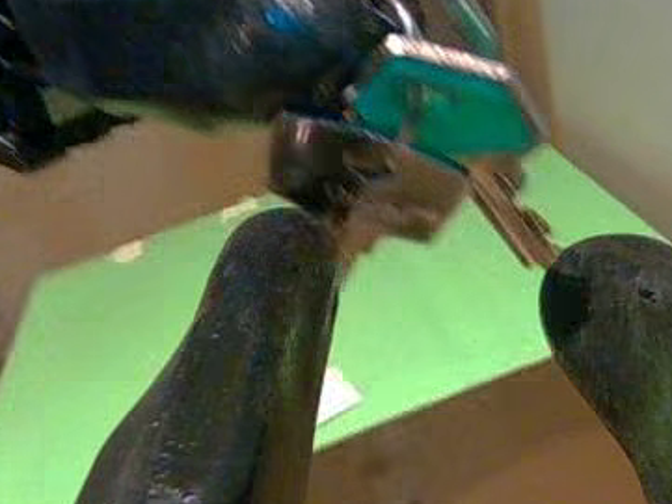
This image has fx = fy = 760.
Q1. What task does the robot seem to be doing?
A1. It seems to be handling or reaching for a small item with metal parts above a flat surface.

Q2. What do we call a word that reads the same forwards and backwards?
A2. It is called a palindrome.

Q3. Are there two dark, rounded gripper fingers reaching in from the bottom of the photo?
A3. Yes, two dark, rounded gripper fingers reach in from the bottom.

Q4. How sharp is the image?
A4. Rather blurry, with motion blur.

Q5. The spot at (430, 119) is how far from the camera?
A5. 9.5 cm

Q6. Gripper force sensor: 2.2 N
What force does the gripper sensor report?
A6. The gripper sensor reports a force of 2.2 N.

